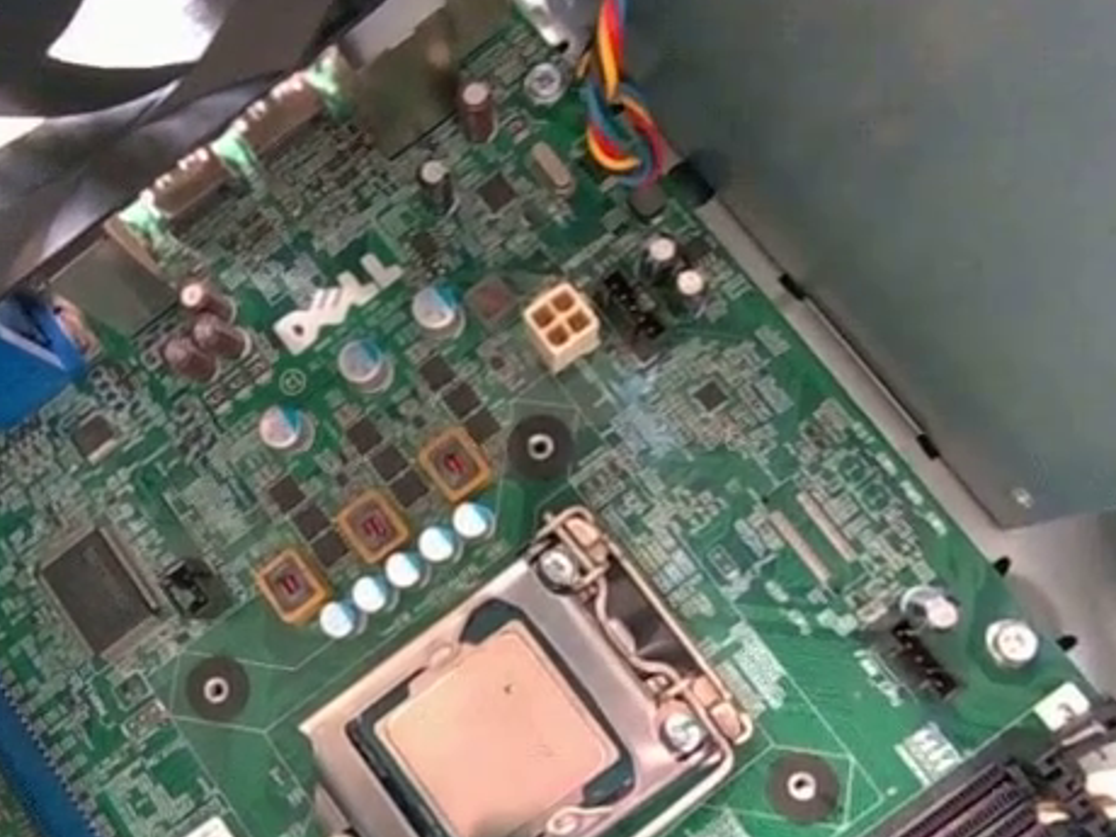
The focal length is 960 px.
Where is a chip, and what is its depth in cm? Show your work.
Position in the image: (90, 576)
Endpoints: (65, 540), (134, 640)
Span in pixels = √((134 − 65)² + (640 − 540)²) = 121 px
Real span ≈ 2.4 cm
Depth = focal length × real span ÷ span in pixels = 960 × 2.4 ÷ 121 = 19.0 cm
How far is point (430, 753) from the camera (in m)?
0.17
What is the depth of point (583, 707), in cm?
16.7
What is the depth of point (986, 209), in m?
0.12
